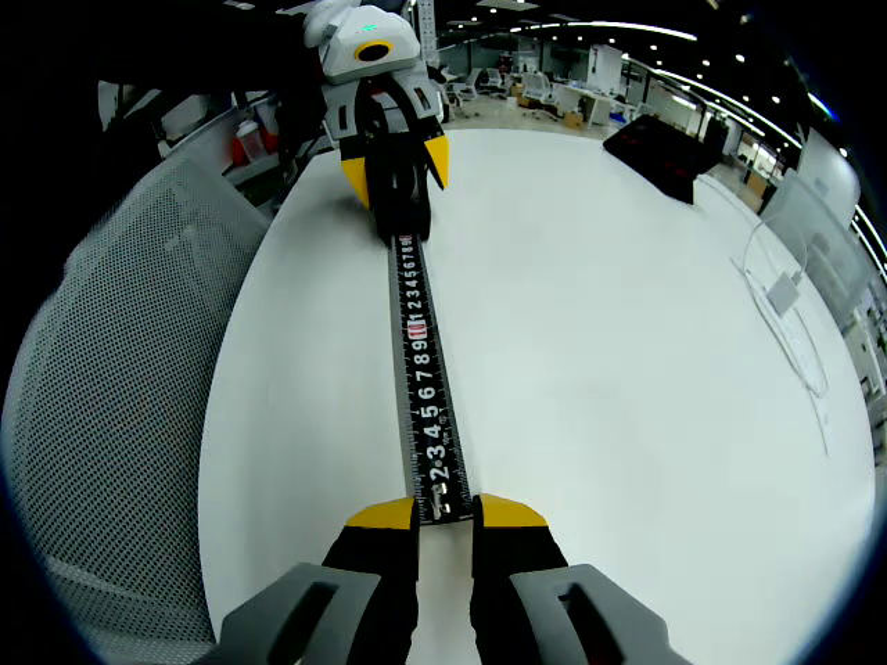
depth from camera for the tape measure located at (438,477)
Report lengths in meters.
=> That's 0.121 m.
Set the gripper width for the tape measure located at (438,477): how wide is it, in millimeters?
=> About 26 mm, judging by the image.
